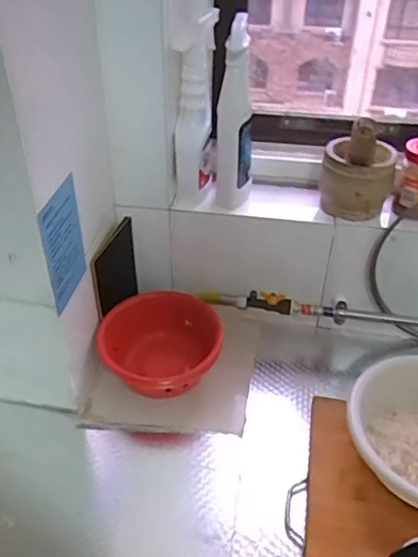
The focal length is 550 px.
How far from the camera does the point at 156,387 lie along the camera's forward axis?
0.776 metres

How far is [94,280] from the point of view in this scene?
2.614 ft

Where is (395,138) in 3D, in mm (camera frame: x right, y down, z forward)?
(309, -231, 918)

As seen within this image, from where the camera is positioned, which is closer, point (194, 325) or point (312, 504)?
point (312, 504)

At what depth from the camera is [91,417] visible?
793 mm

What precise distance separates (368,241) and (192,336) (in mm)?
312

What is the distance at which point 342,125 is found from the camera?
88.2 cm

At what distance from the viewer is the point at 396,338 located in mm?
923

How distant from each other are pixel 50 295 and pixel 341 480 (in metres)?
0.443

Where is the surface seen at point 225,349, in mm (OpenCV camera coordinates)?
(29, 130, 996)

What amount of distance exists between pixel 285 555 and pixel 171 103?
604mm

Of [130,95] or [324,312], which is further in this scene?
[324,312]

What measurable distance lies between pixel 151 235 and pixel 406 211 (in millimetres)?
389

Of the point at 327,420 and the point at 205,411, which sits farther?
the point at 205,411

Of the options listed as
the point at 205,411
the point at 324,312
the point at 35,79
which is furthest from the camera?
the point at 205,411

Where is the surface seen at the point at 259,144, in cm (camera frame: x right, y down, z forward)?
(8.4, -22.6, 92.9)

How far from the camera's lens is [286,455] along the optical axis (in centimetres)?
74.8

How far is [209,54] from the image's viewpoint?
776mm

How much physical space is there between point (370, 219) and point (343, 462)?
1.136 feet

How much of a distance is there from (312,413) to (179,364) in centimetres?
22.3

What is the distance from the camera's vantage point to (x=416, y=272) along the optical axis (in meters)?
0.830

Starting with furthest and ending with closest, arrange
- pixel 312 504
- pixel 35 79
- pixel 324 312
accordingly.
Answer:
pixel 324 312 → pixel 35 79 → pixel 312 504

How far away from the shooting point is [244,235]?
0.852 meters
